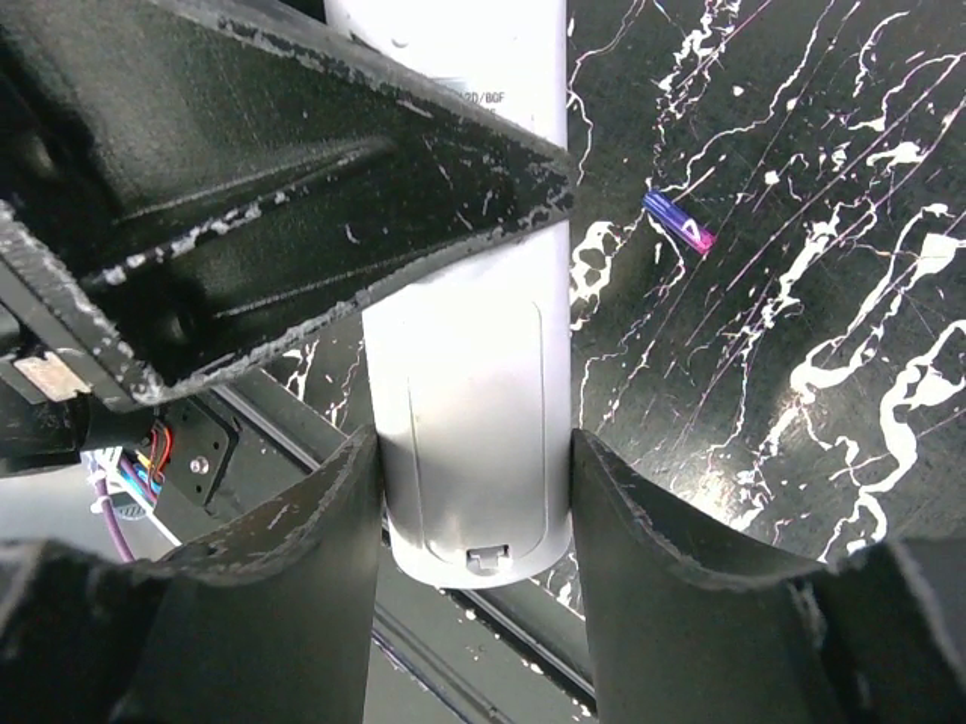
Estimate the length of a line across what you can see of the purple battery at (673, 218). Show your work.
Actual size ≈ 4.4 cm
Edge pixels: (644, 195), (709, 247)
Size in the image = sqrt((709 - 644)^2 + (247 - 195)^2) = 83 px
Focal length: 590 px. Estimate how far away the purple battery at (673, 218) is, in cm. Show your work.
Distance = focal length * actual size / size in the image = 590 * 4.4 / 83 = 31.3 cm
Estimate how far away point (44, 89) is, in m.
0.077
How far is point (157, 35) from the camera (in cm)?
7.6
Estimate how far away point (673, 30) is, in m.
0.311
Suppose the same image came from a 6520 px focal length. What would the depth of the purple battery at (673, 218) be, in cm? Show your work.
Distance = focal length * actual size / size in the image = 6520 * 4.4 / 83 = 345.6 cm
